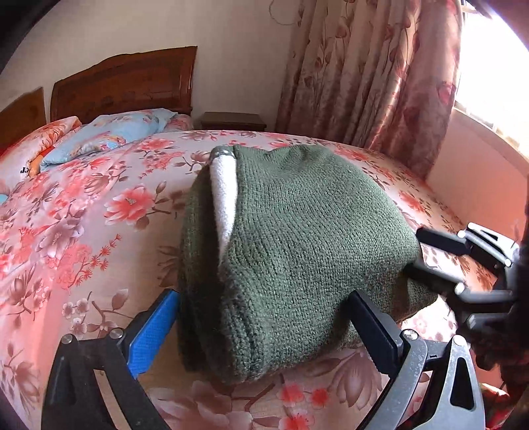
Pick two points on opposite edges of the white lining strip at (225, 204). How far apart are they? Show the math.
Physical span ~ 1.7 cm
Endpoints: (213, 205), (236, 204)
Span in the image = sqrt((236 - 213)**2 + (205 - 204)**2) = 23 px
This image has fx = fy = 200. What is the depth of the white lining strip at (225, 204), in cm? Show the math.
Distance = focal length * physical span / span in the image = 200 * 1.7 / 23 = 14.8 cm
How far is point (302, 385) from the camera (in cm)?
11.4
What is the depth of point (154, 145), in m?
0.36
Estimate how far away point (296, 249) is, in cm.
11.5
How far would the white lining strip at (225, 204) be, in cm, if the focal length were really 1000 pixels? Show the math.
Distance = focal length * physical span / span in the image = 1000 * 1.7 / 23 = 73.9 cm
